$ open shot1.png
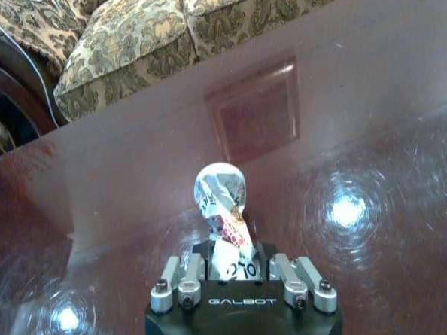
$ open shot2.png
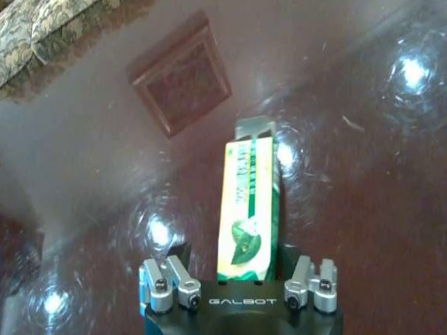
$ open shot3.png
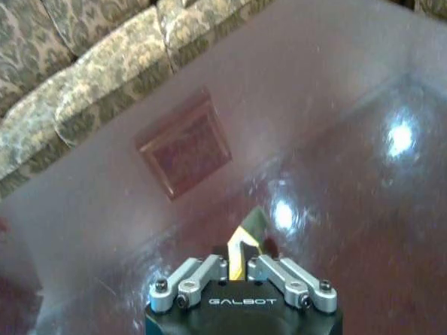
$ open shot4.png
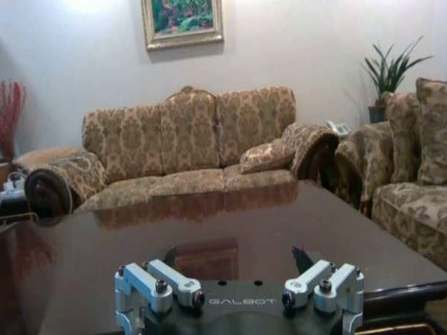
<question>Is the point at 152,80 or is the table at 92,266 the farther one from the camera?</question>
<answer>point at 152,80</answer>
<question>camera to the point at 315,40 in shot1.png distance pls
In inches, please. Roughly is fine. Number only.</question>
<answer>17</answer>
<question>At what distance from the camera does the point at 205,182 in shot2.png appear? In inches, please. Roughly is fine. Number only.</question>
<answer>12</answer>
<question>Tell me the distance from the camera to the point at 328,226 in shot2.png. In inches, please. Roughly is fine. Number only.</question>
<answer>10</answer>
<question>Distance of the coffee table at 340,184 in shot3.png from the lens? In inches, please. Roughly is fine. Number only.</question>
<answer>14</answer>
